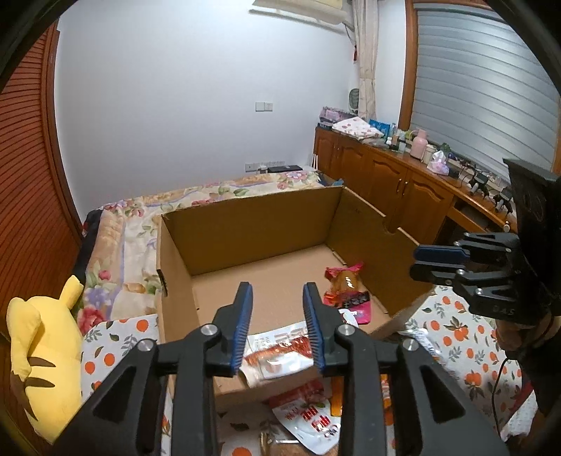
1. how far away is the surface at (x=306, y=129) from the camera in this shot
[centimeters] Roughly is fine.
I'd say 203 cm.
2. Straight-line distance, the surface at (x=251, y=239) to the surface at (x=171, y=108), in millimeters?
Estimated: 1686 mm.
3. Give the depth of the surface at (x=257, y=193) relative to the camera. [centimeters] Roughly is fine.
About 118 cm.
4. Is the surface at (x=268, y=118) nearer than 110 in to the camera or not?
yes
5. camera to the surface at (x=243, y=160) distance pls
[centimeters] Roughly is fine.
The depth is 196 cm.
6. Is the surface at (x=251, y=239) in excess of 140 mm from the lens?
yes
